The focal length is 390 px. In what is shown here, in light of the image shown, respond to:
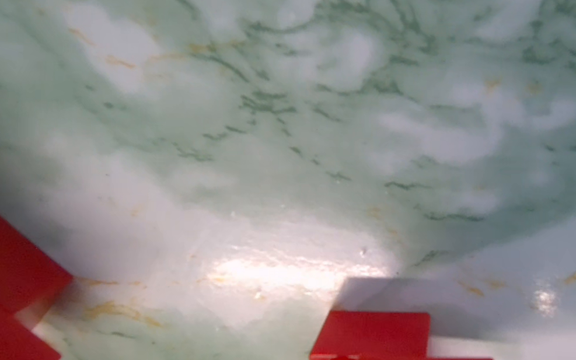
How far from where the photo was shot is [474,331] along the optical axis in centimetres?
10.2

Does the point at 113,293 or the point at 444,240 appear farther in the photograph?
the point at 113,293

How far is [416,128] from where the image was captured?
3.69 inches

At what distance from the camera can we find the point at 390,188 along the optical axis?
0.328 feet

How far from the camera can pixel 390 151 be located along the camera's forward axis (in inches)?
3.85

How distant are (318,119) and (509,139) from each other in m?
0.05

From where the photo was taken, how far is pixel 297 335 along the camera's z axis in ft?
0.40

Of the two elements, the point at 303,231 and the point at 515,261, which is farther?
the point at 303,231

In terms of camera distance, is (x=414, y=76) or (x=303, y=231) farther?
(x=303, y=231)

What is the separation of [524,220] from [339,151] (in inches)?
1.99

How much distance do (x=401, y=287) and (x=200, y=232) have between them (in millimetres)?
60

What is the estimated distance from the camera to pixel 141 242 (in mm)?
132

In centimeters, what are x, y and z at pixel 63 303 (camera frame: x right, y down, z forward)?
(-6.8, 3.8, 14.9)

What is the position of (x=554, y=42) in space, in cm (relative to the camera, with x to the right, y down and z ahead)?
(5.8, -2.9, 7.8)

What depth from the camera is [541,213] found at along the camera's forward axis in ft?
0.28

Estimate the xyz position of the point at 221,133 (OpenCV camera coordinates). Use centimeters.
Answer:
(-1.5, -1.0, 11.3)

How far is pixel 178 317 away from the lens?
0.14 metres

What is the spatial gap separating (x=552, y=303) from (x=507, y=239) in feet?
0.08

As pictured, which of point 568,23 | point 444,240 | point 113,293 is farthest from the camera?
point 113,293

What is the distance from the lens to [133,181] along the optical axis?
12.6 centimetres

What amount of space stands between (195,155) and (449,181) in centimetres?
6.7

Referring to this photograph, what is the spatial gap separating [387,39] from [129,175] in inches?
3.08

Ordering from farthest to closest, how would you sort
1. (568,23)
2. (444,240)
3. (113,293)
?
(113,293)
(444,240)
(568,23)
